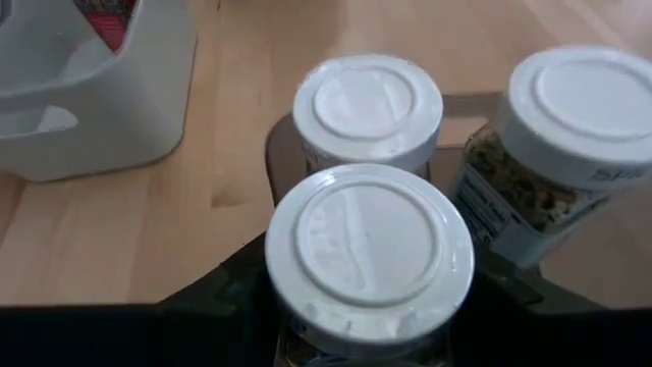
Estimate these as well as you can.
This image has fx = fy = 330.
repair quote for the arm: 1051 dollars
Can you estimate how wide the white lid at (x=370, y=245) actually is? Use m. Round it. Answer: 0.04
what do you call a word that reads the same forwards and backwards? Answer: it's called a palindrome.
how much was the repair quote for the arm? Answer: the repair quote was 1051 dollars.
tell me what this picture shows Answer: a close view from above of white-lidded jars on a light wooden surface, with dark gripper parts along the bottom edge.
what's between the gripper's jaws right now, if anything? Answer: a jar with a white lid
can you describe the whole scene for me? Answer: three jars with white lids stand close together over a light wooden surface, and the one on the right seems to have dried herbs or spices inside. a white plastic bin with a handle hole sits at the upper left with something red in it. dark gripper parts show at the bottom, around the nearest jar.
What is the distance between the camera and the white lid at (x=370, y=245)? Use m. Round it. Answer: 0.07
